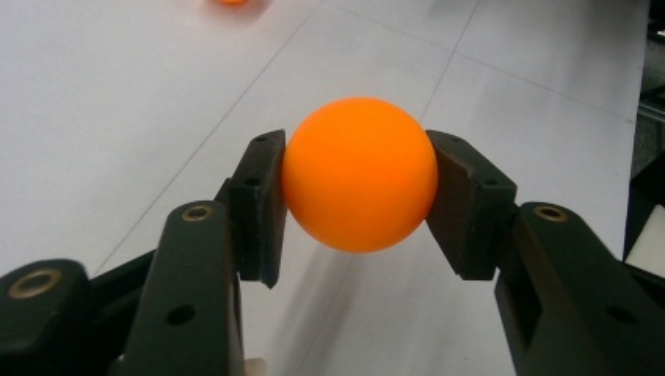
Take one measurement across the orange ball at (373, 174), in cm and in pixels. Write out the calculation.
Actual span ≈ 3.5 cm
Edges: (283, 174), (436, 174)
Apparent span = 436 - 283 = 153 px
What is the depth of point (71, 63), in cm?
18.8
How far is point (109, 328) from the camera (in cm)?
6.0
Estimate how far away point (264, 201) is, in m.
0.074
